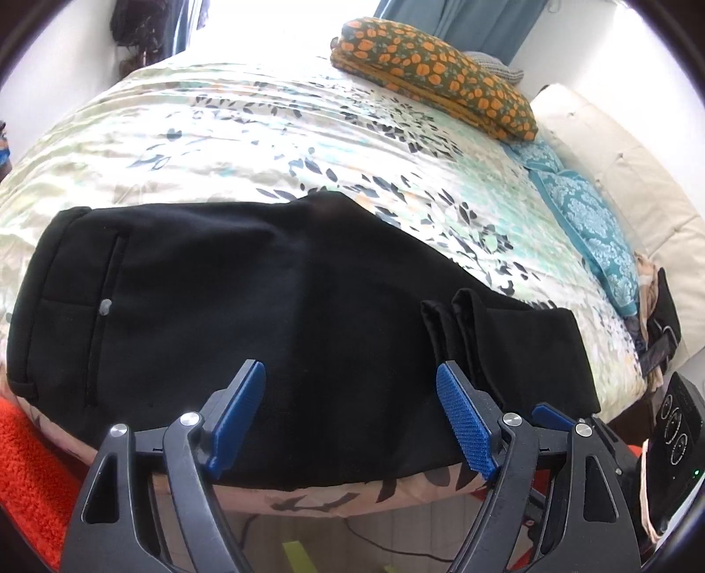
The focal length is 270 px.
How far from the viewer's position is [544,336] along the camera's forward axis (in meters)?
0.260

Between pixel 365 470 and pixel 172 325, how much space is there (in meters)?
0.162

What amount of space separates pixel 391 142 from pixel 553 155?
1.040 metres

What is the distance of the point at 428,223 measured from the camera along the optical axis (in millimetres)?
364

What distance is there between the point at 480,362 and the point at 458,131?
909mm

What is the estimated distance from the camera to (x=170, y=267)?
162mm

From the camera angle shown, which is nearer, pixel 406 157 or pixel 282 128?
pixel 282 128

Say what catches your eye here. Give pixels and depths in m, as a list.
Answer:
- black pants (265, 282): 0.193 m
- bed (246, 128): 0.356 m

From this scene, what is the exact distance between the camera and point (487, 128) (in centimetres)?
94.6

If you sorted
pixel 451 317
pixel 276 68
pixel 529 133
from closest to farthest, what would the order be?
pixel 451 317 → pixel 276 68 → pixel 529 133

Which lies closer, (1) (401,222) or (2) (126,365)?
(2) (126,365)

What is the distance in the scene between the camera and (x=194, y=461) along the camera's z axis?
52 millimetres

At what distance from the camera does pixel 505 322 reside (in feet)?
0.823

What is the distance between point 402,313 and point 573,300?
46.0 centimetres

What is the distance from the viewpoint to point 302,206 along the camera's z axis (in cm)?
24.8

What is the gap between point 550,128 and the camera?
999 millimetres

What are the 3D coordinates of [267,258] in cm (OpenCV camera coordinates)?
(-6.4, -2.6, 20.4)

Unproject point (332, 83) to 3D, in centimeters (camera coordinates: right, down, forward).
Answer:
(-5.3, -63.6, 65.2)
